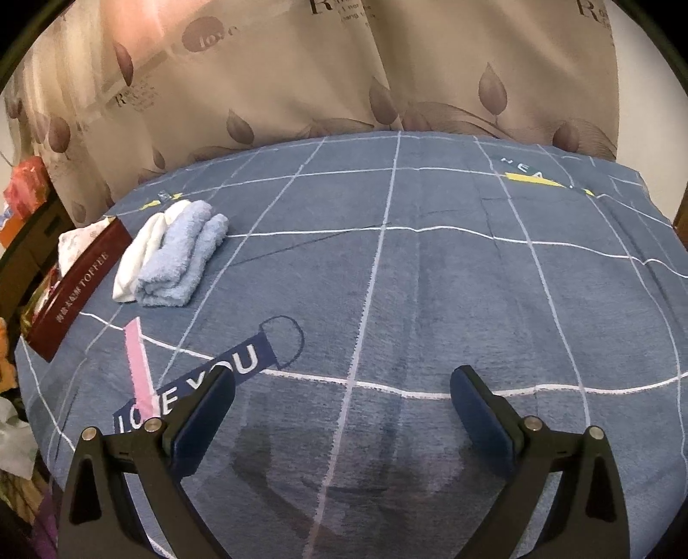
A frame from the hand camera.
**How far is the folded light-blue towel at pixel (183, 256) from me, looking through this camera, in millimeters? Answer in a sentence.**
Relative to the camera, the folded light-blue towel at pixel (183, 256) sits at a depth of 188 mm.

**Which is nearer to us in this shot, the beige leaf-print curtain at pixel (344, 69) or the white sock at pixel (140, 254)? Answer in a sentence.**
Comparing how far the beige leaf-print curtain at pixel (344, 69) and the white sock at pixel (140, 254) are from the camera, the nearer is the white sock.

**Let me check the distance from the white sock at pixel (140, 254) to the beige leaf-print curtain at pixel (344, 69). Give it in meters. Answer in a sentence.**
Taking depth into account, the white sock at pixel (140, 254) and the beige leaf-print curtain at pixel (344, 69) are 0.385 m apart.

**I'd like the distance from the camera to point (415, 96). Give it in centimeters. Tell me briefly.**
Point (415, 96) is at a depth of 32.6 cm.

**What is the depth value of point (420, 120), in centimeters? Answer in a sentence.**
From where the picture was taken, point (420, 120) is about 35.8 cm away.

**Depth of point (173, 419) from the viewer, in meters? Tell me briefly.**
The range from the camera to point (173, 419) is 0.066 m.

